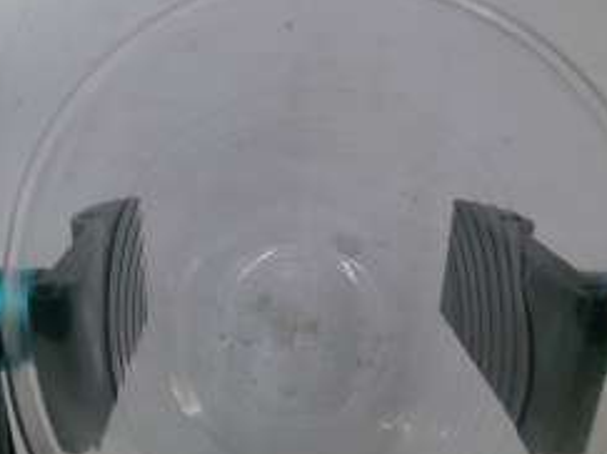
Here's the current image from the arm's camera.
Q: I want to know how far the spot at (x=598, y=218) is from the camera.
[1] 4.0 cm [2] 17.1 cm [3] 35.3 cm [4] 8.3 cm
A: [2]
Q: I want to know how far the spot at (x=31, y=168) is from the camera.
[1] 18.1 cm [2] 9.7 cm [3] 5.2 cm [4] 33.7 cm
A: [1]
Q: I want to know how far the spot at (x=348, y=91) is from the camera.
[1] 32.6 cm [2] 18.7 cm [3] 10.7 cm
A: [2]
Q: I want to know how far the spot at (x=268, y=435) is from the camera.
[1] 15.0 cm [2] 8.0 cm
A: [1]
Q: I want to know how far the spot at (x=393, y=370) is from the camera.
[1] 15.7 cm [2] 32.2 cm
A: [1]
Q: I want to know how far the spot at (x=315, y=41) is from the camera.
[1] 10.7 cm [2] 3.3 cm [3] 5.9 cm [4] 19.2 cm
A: [4]
